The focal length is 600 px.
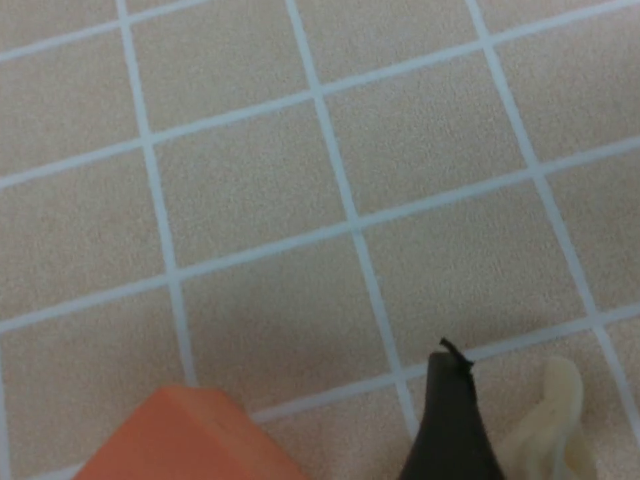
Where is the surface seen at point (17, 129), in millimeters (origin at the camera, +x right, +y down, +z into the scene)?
(-87, -32, 182)

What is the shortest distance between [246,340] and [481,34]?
107 mm

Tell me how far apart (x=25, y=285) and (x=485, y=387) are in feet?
0.419

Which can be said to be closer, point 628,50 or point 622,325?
point 622,325

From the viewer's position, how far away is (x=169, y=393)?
0.115m

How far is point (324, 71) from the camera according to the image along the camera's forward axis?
173mm

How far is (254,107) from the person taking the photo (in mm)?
173

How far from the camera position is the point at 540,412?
0.134 meters

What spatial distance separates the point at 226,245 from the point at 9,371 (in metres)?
0.064

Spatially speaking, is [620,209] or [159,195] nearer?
[620,209]

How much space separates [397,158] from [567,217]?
1.84 inches

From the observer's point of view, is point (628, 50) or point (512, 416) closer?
point (512, 416)

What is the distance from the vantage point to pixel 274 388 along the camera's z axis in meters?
0.148

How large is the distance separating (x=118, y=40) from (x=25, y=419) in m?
0.110

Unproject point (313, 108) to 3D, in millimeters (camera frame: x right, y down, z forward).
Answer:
(-2, -37, 170)

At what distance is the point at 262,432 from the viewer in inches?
5.63

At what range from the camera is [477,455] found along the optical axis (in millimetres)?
82

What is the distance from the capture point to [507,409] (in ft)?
0.455

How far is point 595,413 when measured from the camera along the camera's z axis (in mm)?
136

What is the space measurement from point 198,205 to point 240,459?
0.077 m

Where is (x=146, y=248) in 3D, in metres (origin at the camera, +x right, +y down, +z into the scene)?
(-0.046, 0.002, 0.165)
